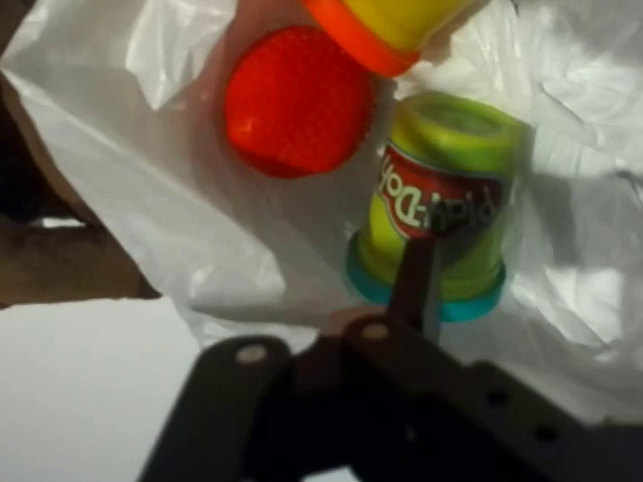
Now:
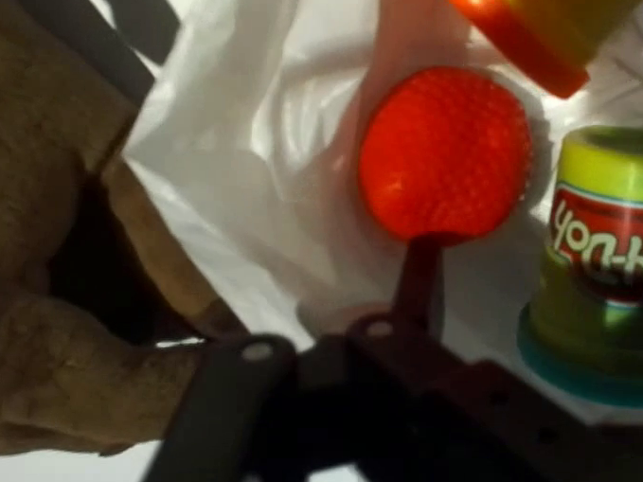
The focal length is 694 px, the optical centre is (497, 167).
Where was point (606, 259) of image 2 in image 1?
[412, 207]
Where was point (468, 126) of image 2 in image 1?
[312, 86]
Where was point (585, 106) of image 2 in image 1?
[423, 75]
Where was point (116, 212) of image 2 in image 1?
[7, 107]
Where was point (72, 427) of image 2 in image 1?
out of view
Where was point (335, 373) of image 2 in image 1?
on the gripper
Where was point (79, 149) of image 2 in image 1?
out of view
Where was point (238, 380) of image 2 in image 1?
on the gripper
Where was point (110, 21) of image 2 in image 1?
out of view
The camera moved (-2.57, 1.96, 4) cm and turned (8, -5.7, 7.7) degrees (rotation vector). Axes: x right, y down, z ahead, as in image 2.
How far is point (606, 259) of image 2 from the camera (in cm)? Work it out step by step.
In image 1: (412, 207)
Lens distortion: small
Without the rotation = (412, 207) rotated by (-8, 5.7, -7.7) degrees = (493, 311)
Disparity in x = 493 - 606 = -113 px
Pixels from centre = 493 - 497 = -4 px
Depth = (focal length * move right - pixels from centre * move ahead) / disparity = (694 * (-2.57) - (-4) * 4) / (-113) = (-1783.58 - (-16)) / (-113) = -1767.58 / (-113) = 15.6 cm
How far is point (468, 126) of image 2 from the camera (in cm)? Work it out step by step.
In image 1: (312, 86)
Lens distortion: small
Without the rotation = (312, 86) rotated by (-8, 5.7, -7.7) degrees = (382, 204)
Disparity in x = 382 - 468 = -86 px
Pixels from centre = 382 - 497 = -115 px
Depth = (focal length * move right - pixels from centre * move ahead) / disparity = (694 * (-2.57) - (-115) * 4) / (-86) = (-1783.58 - (-460)) / (-86) = -1323.58 / (-86) = 15.4 cm
